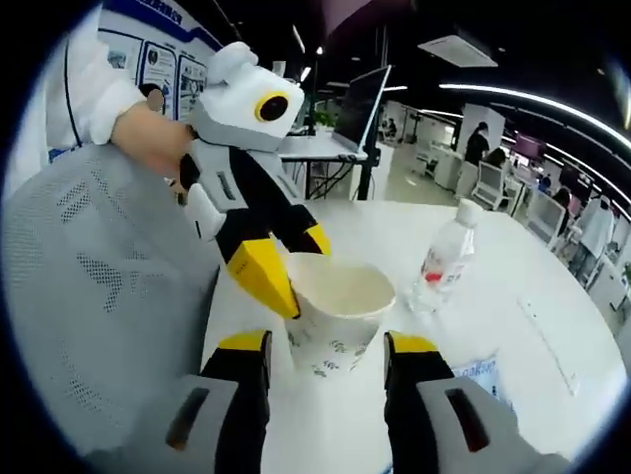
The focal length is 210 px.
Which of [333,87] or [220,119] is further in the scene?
[333,87]

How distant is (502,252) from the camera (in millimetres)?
433

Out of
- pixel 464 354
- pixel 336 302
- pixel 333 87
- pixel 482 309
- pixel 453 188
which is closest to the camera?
pixel 336 302

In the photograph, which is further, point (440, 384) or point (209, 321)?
point (209, 321)

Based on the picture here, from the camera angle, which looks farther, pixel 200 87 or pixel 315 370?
pixel 200 87

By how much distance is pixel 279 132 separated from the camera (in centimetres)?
15.7

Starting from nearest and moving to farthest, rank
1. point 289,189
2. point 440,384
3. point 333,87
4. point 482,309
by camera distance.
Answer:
point 440,384 < point 289,189 < point 482,309 < point 333,87

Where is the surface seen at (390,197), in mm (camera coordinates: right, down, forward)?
(1018, -543, 2702)

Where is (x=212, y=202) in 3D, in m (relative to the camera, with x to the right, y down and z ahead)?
(-0.060, -0.020, 0.111)

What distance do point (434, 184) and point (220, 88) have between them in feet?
14.655

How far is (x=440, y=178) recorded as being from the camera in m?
3.607

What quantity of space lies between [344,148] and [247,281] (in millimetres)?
498

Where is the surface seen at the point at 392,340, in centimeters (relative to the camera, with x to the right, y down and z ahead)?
(3.7, 5.1, 8.9)

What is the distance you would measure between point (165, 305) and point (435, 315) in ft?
1.240

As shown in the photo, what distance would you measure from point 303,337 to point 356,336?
3.2 centimetres

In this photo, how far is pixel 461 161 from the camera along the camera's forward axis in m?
3.122

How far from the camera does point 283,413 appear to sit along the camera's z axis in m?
0.154

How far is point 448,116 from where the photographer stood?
418.6cm

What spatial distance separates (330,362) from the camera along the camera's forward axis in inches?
4.36

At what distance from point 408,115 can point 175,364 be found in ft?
20.370

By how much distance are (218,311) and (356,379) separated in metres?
0.198

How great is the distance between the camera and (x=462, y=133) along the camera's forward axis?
4024mm

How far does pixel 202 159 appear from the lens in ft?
0.386
